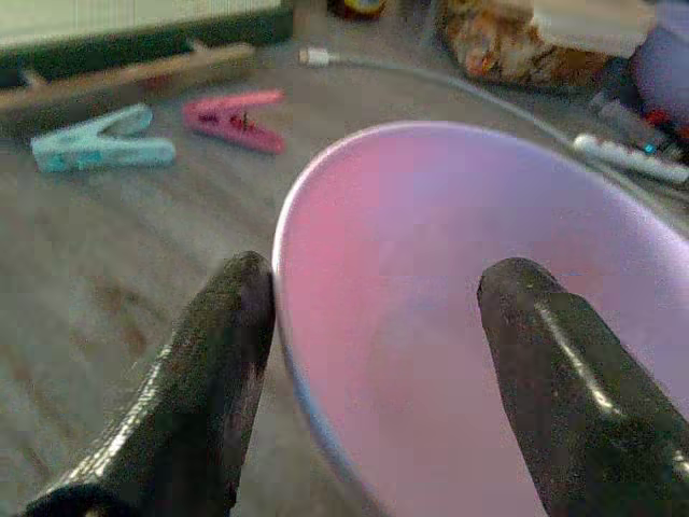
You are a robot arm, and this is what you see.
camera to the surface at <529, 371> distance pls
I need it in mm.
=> Somewhere near 73 mm.
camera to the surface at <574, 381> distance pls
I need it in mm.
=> Somewhere near 61 mm.
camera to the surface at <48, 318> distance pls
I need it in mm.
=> Somewhere near 138 mm.
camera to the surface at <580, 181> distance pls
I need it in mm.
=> Somewhere near 150 mm.
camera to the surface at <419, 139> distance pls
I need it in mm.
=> Somewhere near 141 mm.
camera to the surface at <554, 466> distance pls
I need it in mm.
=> Somewhere near 64 mm.
